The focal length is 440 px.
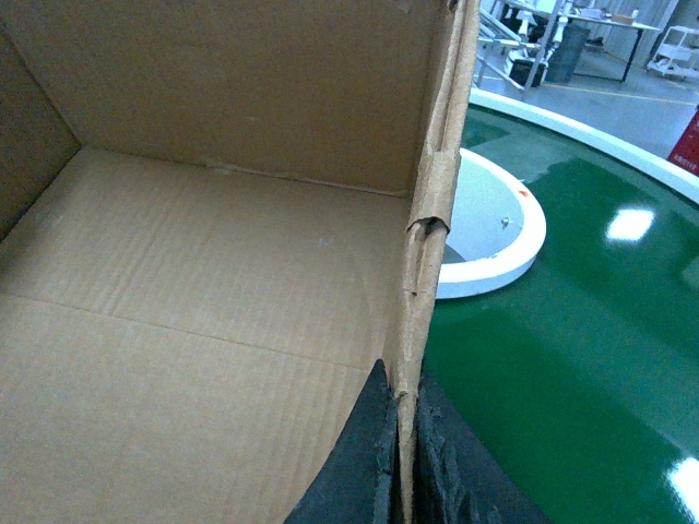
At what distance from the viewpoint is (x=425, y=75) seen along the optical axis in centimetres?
25.4

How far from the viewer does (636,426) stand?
50.2cm

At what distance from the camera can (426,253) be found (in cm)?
9.4

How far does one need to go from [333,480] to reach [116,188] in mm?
359

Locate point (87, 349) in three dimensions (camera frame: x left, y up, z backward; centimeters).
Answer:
(17.3, -5.1, -27.9)

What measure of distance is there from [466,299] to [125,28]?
513 millimetres

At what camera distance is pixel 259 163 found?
0.351 m

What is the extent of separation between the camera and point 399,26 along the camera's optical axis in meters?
0.237

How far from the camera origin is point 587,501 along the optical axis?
0.426 meters

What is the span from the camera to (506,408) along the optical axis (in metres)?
0.499

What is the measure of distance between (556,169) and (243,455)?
3.440 feet

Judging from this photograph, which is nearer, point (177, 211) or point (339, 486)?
point (339, 486)

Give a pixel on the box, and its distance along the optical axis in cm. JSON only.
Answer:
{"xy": [197, 273], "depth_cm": 31.2}

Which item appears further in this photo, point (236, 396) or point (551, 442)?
point (551, 442)

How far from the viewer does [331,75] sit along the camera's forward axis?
27.0cm

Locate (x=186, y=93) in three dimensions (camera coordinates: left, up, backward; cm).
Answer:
(12.0, 12.5, -30.5)

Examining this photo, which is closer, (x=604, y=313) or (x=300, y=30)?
(x=300, y=30)

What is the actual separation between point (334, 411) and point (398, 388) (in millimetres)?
190
